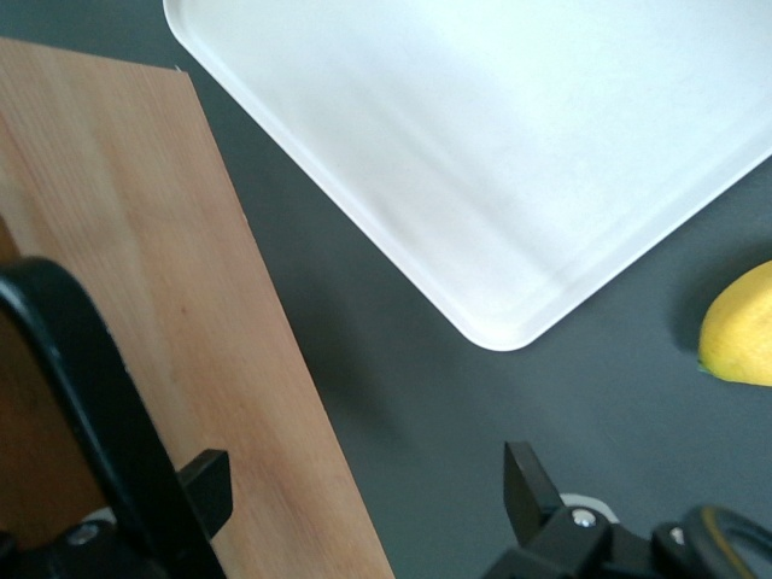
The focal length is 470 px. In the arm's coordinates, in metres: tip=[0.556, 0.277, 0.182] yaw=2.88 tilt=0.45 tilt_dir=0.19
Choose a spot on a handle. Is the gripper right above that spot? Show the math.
Handle: at (72, 375)
Spot straight below the gripper: (489, 282)
Error right in the image ≈ -0.021 m
Error up in the image ≈ 0.060 m, after correcting for the viewing angle (in raw pixels, the point is below the landing spot)
Image right, in the arm's axes = (cos(yaw), sin(yaw)) = (cos(2.88), sin(2.88)) = (-0.966, 0.259)
Image up, in the arm's axes = (-sin(yaw), cos(yaw)) = (-0.259, -0.966)
Move = error right * image right + error up * image up = -0.021 * (-0.966, 0.259) + 0.060 * (-0.259, -0.966) = (0.005, -0.063) m
Goal = tip + move = (0.556, 0.277) + (0.005, -0.063) = (0.561, 0.214) m
Length of the move = sqrt(0.005^2 + (-0.063)^2) = 0.063 m
Lined up (within 0.02 m)? 0.063 >= 0.02, so no
